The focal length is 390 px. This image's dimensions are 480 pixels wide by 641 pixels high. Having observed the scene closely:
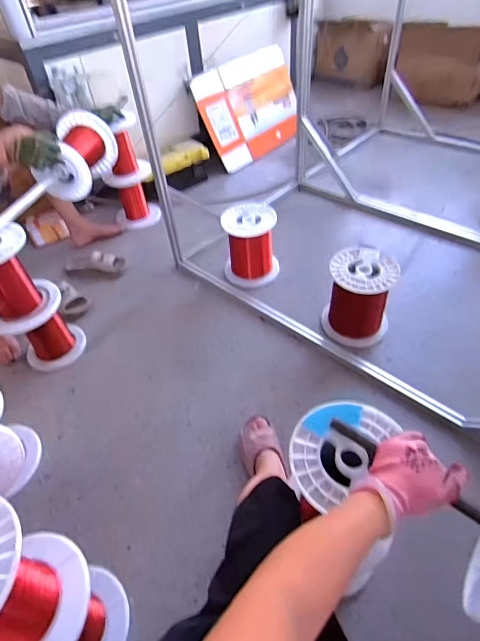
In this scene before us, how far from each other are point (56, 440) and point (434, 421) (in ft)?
3.26

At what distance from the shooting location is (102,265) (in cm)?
147.0

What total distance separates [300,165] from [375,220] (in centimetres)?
44.5

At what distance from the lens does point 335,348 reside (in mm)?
1181

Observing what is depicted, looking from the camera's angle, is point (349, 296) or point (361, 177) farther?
point (361, 177)

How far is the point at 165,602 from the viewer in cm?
80.4

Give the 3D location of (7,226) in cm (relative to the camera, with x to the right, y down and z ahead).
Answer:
(-61.1, -24.6, 99.9)

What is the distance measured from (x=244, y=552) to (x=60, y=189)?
3.805 ft

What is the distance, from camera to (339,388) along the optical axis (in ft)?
3.60

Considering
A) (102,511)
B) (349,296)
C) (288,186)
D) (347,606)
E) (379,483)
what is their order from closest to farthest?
(379,483) < (347,606) < (102,511) < (349,296) < (288,186)

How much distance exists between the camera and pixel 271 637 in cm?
30.3

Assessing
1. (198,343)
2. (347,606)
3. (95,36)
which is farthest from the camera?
(95,36)

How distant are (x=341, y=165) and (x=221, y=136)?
25.55 inches

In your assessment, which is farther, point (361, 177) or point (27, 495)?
point (361, 177)

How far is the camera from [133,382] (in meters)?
1.18

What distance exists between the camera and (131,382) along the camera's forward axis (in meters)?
1.18

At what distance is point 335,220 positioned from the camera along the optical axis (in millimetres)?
1744

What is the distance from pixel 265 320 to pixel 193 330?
0.806 ft

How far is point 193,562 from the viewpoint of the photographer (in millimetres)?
850

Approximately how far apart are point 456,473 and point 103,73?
1.78 m

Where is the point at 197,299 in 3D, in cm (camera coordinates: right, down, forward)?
(-15.5, -7.9, 139.1)

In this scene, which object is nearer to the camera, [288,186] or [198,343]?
[198,343]

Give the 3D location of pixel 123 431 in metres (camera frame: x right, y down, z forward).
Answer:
(-0.321, 0.305, 1.069)
